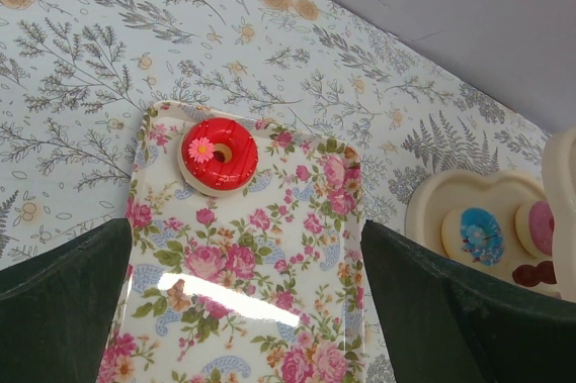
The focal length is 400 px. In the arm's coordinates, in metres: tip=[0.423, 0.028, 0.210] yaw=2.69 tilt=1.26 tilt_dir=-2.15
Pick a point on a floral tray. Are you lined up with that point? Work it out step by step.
Floral tray: at (239, 324)
Spot straight below the gripper: (160, 282)
Gap right in the picture ≈ 0.067 m
Gap up in the picture ≈ -0.030 m
Picture right, in the arm's axes = (cos(yaw), sin(yaw)) = (cos(2.69), sin(2.69)) = (-0.900, 0.436)
Picture up, in the arm's axes = (-sin(yaw), cos(yaw)) = (-0.436, -0.900)
Move = gap right · picture right + gap up · picture up = 0.067 · (-0.900, 0.436) + (-0.030) · (-0.436, -0.900) = (-0.047, 0.056) m
Target = tip + move = (0.423, 0.028) + (-0.047, 0.056) = (0.376, 0.084) m
Length of the move = √((-0.047)² + 0.056²) = 0.073 m
Lined up (within 0.02 m)? 0.073 ≥ 0.02, so no
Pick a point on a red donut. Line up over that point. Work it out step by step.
Red donut: at (219, 151)
Spot straight below the gripper: (160, 282)
Gap right in the picture ≈ 0.035 m
Gap up in the picture ≈ 0.105 m
Picture right, in the arm's axes = (cos(yaw), sin(yaw)) = (cos(2.69), sin(2.69)) = (-0.900, 0.436)
Picture up, in the arm's axes = (-sin(yaw), cos(yaw)) = (-0.436, -0.900)
Move = gap right · picture right + gap up · picture up = 0.035 · (-0.900, 0.436) + 0.105 · (-0.436, -0.900) = (-0.077, -0.079) m
Target = tip + move = (0.423, 0.028) + (-0.077, -0.079) = (0.346, -0.051) m
Length of the move = √((-0.077)² + (-0.079)²) = 0.110 m
Already lined up (within 0.02 m)? 0.110 ≥ 0.02, so no
